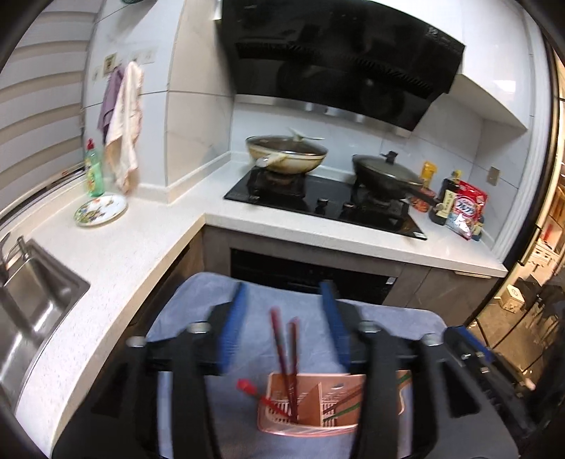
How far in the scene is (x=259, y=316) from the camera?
1.369 ft

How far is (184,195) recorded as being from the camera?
69.8 centimetres

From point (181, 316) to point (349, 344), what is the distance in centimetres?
40.1

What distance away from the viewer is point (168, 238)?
488 mm

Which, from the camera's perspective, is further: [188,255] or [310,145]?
[310,145]

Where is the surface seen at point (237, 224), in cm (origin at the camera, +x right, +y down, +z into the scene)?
(-13.4, -1.4, 63.1)

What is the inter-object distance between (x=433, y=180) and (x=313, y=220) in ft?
2.94

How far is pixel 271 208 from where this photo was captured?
70.7cm

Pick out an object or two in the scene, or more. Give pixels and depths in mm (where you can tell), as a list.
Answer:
- blue cloth [396, 318]: 451 mm
- red-tipped chopstick [253, 392]
- pink holder [348, 383]: 217 mm

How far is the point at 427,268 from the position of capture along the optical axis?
646 mm

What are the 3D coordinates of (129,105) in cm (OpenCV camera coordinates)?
(-46.3, -37.4, 45.3)

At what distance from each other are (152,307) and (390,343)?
18.82 inches

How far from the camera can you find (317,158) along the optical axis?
2.459 ft

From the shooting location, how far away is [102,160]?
568 mm

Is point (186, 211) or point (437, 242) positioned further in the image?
point (437, 242)

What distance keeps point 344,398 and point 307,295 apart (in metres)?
0.27

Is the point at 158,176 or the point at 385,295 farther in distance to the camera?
the point at 385,295

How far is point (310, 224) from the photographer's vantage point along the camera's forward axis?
2.160 feet
